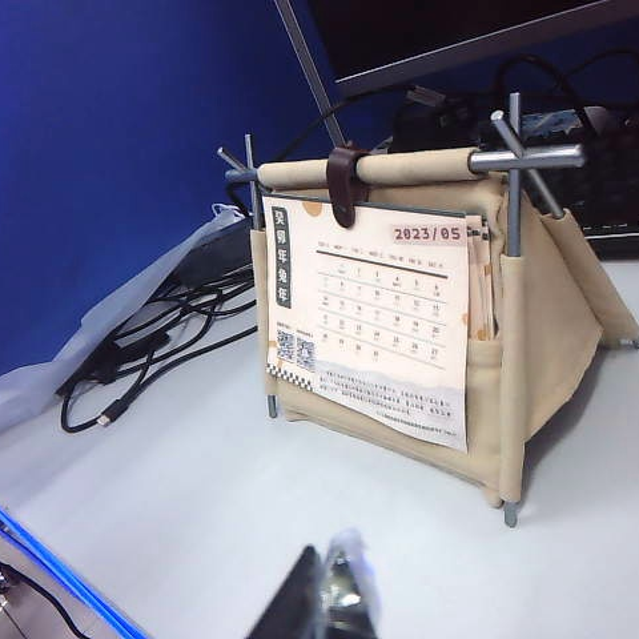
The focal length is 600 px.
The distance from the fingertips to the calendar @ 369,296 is 8.6 in.
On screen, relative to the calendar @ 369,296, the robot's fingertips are lower.
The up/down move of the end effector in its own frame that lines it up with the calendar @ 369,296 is 2.8 in down.
